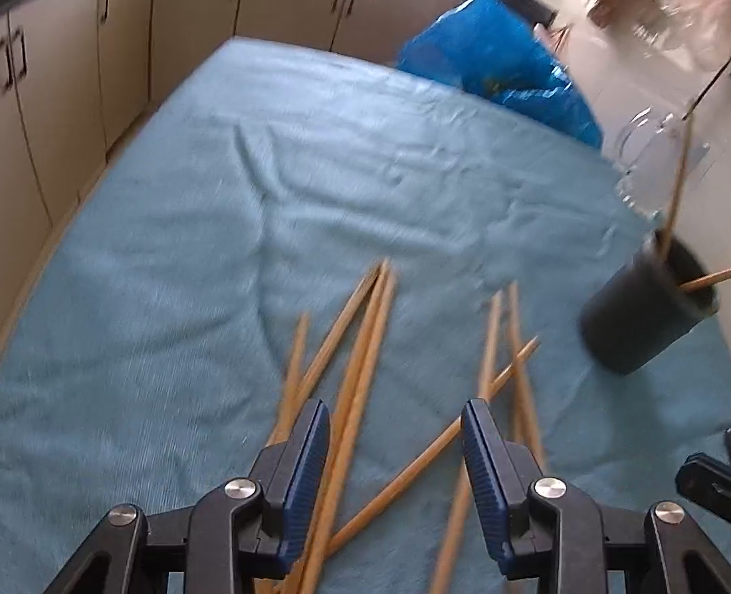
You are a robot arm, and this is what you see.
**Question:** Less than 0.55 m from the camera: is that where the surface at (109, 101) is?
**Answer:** no

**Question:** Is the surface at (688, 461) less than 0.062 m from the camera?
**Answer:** no

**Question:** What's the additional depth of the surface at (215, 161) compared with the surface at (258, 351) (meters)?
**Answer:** about 0.084 m

